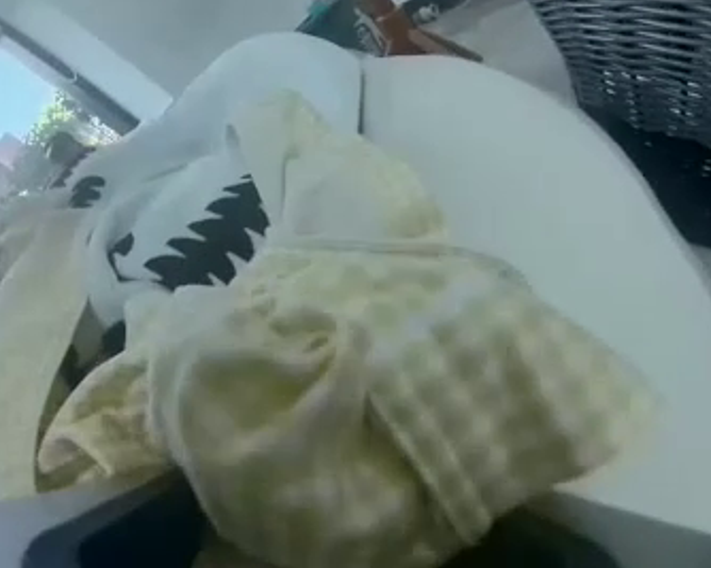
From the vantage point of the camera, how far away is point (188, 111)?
302 mm

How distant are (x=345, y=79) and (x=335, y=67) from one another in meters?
0.02

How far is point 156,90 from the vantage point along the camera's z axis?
60.1cm

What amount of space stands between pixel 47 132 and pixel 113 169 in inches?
32.64

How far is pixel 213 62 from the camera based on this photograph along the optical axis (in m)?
0.31

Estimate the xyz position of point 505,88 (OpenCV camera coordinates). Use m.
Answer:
(0.093, -0.119, 0.178)

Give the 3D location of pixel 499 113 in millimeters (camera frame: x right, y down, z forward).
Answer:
(81, -95, 167)

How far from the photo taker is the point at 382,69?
0.777 feet

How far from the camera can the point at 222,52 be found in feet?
2.22

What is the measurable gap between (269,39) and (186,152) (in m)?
0.14

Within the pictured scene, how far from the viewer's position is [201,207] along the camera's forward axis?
0.581 ft

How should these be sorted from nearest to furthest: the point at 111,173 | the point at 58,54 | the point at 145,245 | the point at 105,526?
the point at 105,526
the point at 145,245
the point at 111,173
the point at 58,54

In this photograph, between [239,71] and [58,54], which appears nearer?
[239,71]

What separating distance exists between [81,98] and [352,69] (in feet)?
3.12

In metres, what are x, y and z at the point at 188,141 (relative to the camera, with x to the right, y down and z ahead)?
(-0.162, -0.146, 0.283)

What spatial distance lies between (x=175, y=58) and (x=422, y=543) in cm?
90.2

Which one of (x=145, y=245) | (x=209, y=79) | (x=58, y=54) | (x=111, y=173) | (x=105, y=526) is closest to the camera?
(x=105, y=526)

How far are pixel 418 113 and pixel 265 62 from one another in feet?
0.59

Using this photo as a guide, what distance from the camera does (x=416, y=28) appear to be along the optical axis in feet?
1.50

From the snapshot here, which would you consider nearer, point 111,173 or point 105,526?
point 105,526

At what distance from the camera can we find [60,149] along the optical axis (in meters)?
0.60

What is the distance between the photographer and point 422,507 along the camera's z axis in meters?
0.06
